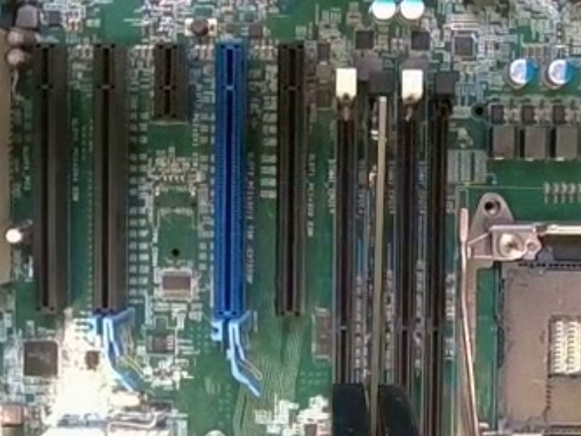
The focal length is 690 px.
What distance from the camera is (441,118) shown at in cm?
22.4

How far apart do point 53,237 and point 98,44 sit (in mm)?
65

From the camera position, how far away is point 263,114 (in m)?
0.234

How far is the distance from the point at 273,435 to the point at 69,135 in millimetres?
124

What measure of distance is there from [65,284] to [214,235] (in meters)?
0.055

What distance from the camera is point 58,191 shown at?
9.17 inches

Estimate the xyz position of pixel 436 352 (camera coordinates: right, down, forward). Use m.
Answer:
(0.049, 0.045, 0.232)

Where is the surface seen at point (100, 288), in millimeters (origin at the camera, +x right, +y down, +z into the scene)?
(-62, 23, 231)

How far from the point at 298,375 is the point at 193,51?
0.116 meters

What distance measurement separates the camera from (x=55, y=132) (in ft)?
0.755

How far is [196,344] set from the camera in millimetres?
240

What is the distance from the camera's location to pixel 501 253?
0.225 m

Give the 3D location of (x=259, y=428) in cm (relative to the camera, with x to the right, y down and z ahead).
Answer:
(-1.0, 7.2, 24.0)

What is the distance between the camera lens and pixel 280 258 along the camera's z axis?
22.7cm

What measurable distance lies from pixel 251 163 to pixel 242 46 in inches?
1.54

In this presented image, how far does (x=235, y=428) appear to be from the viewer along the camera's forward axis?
240mm

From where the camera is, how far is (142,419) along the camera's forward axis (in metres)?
0.243
